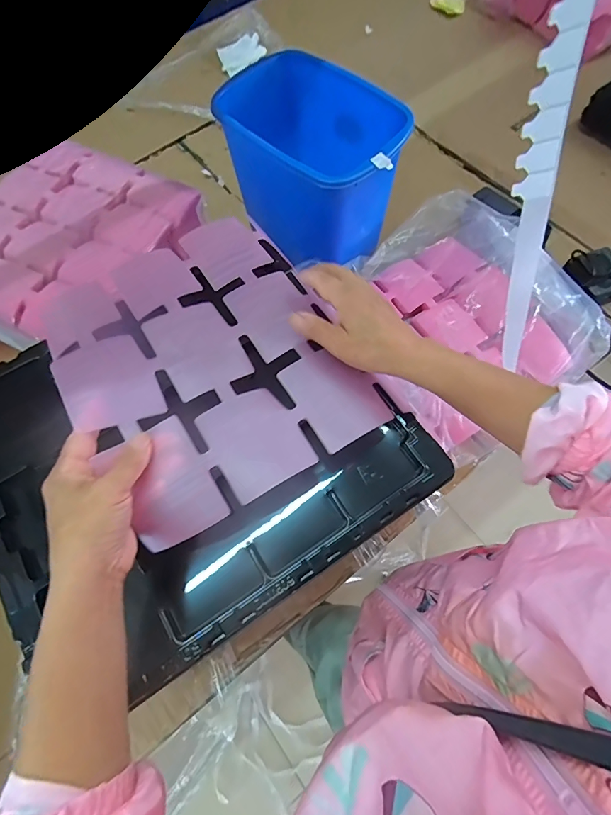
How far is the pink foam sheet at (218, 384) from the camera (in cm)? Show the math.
Edges: (80, 430), (313, 294)
Actual size ~ 24.7 cm
Size in pixels = sqrt((313 - 80)**2 + (430 - 294)**2) = 270 px
Focal length ~ 400 px
Distance = focal length * actual size / size in pixels = 400 * 24.7 / 270 = 36.6 cm
